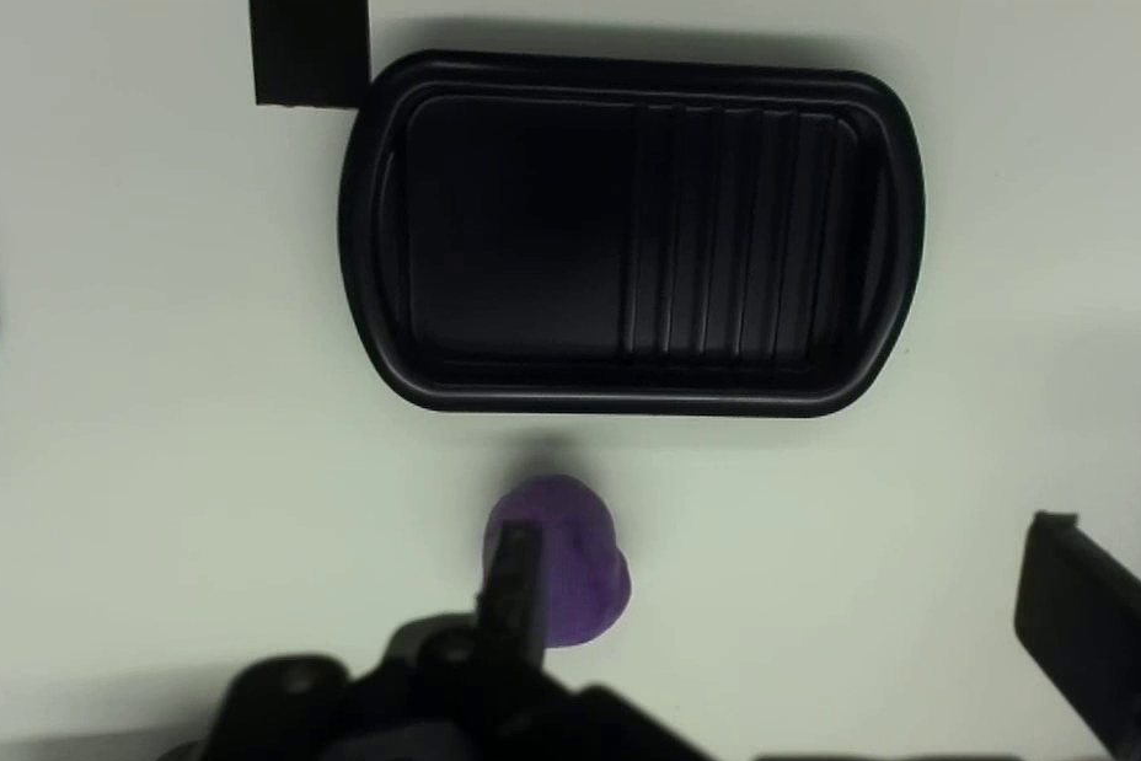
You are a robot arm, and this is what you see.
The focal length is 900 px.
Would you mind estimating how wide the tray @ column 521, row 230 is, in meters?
0.153
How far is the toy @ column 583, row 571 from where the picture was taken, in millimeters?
400
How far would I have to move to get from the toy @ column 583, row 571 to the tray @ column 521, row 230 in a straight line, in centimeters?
15.7
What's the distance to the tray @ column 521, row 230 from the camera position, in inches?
16.2
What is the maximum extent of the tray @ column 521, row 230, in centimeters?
25.4
